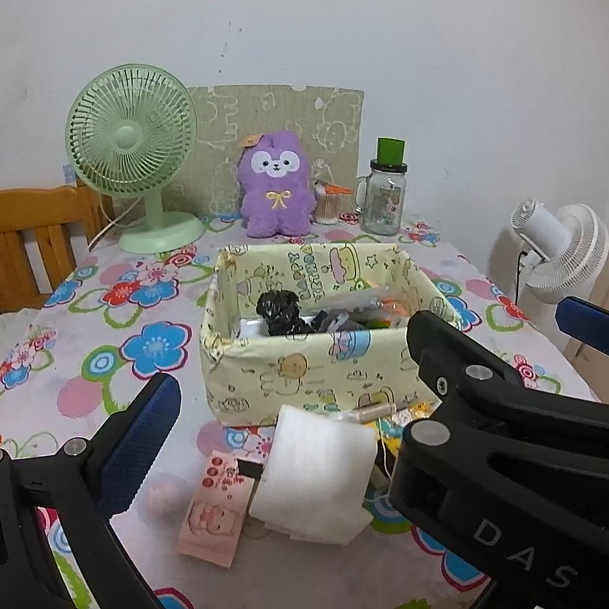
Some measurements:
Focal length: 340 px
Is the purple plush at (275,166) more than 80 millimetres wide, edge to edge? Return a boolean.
True
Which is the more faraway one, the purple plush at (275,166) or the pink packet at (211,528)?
The purple plush.
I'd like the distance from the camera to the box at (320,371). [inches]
Approx. 9.0 inches.
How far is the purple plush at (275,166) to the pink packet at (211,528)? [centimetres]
Approx. 56.7 centimetres.
